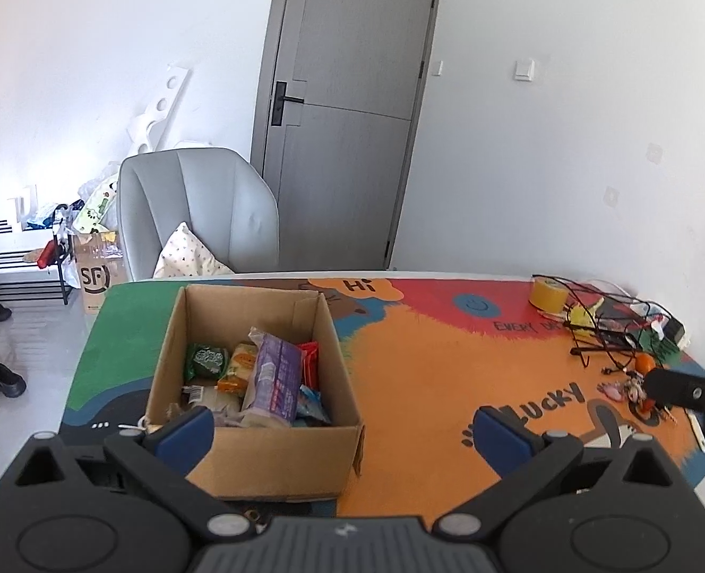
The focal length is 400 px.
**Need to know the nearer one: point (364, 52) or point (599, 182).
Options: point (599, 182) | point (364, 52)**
point (599, 182)

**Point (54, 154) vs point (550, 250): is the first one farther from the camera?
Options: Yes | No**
Yes

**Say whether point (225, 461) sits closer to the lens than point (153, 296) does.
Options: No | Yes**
Yes

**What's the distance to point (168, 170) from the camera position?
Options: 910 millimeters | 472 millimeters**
910 millimeters

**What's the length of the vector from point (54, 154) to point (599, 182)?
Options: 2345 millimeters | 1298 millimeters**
2345 millimeters

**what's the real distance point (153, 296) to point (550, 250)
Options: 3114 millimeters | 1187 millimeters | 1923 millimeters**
1187 millimeters

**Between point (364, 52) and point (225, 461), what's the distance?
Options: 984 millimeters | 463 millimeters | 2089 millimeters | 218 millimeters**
2089 millimeters

